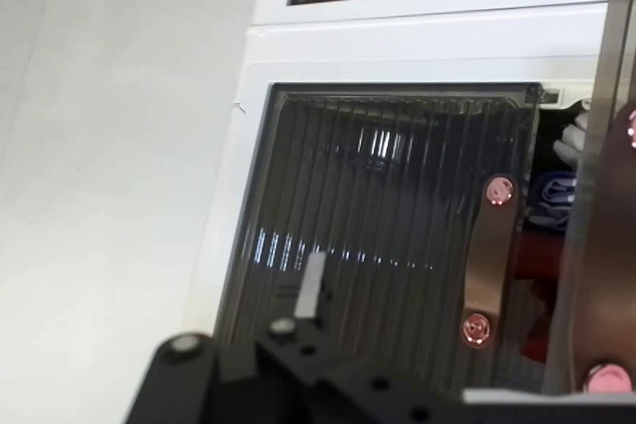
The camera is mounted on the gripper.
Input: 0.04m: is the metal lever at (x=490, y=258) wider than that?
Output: No
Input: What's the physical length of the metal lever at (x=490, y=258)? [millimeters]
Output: 92mm
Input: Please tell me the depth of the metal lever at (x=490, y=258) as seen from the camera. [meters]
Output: 0.282m
